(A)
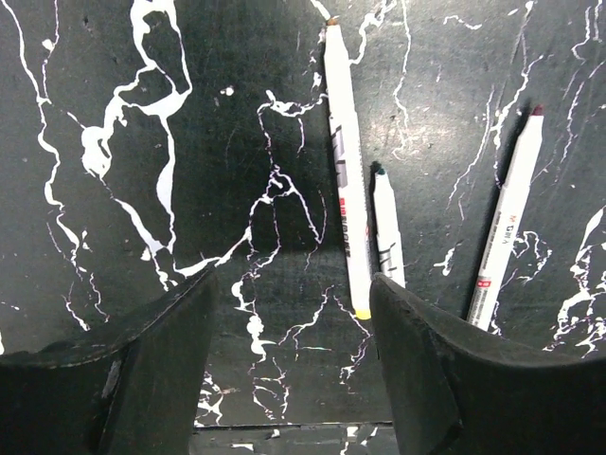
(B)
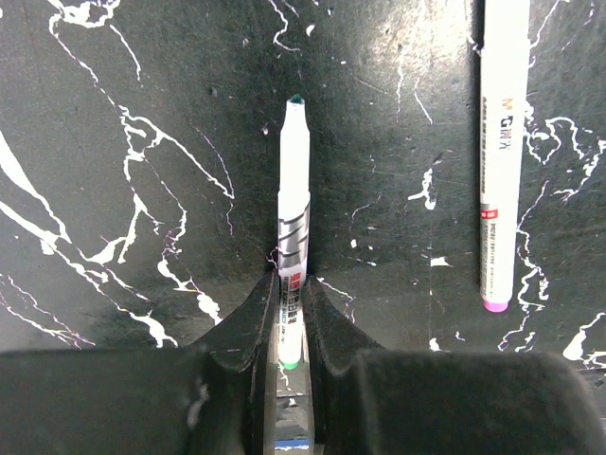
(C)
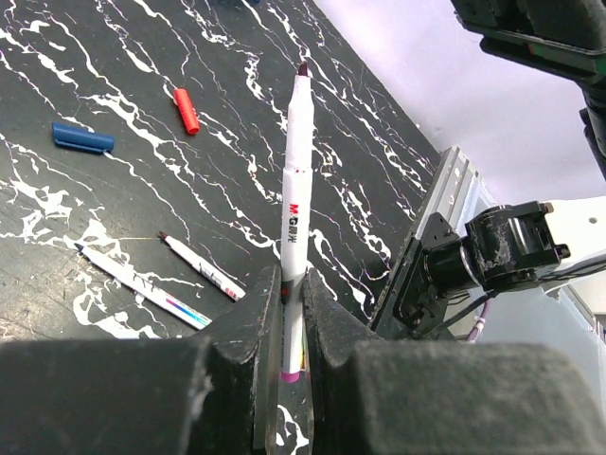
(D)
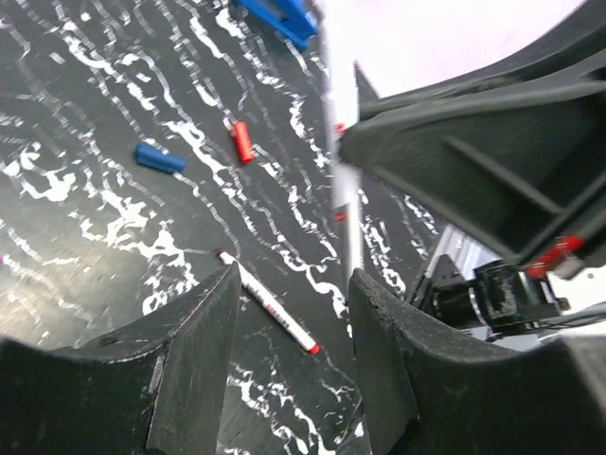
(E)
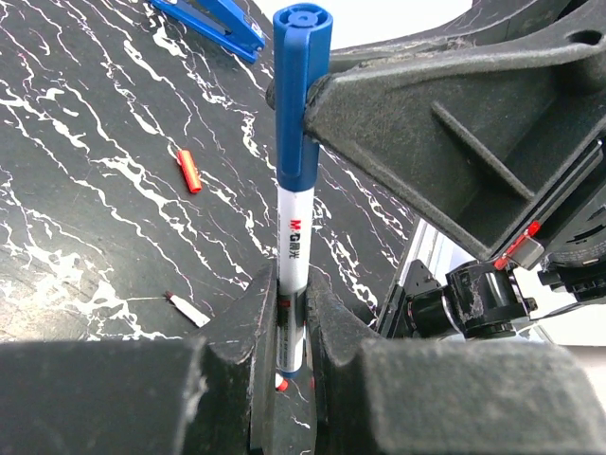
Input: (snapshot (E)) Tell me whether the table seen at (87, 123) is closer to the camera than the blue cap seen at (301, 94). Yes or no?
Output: no
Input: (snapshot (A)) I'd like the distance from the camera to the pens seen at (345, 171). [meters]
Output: approx. 0.140 metres
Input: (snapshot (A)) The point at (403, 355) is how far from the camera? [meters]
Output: approx. 0.098 metres
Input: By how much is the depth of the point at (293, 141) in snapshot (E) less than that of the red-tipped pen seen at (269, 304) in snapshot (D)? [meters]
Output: 0.246 metres
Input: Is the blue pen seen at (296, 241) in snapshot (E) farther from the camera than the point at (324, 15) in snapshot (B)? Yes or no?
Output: yes
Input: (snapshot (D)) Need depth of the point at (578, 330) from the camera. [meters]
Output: approx. 0.397 metres
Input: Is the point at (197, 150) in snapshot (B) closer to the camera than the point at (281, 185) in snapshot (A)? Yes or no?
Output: yes
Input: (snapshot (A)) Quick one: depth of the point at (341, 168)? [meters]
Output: approx. 0.141 metres
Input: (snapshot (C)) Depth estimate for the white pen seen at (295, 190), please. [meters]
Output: approx. 0.127 metres
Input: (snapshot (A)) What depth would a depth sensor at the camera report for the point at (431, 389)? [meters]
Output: approx. 0.078 metres
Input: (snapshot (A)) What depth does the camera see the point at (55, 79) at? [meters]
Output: approx. 0.129 metres
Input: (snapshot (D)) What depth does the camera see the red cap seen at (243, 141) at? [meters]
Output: approx. 0.383 metres
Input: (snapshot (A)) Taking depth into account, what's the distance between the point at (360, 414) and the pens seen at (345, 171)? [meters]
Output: approx. 0.174 metres
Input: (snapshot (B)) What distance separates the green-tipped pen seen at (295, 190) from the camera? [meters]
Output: approx. 0.112 metres
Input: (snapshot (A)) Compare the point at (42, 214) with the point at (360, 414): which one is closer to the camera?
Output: the point at (42, 214)
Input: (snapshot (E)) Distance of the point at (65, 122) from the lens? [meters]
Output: approx. 0.307 metres
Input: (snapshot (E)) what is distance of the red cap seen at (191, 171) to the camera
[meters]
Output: approx. 0.358 metres
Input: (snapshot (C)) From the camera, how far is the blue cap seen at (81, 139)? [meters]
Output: approx. 0.273 metres
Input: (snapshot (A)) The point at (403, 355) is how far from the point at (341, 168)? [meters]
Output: approx. 0.072 metres
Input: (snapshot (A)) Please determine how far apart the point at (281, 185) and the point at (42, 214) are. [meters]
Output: approx. 0.102 metres
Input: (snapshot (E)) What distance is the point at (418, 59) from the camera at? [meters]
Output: approx. 0.087 metres
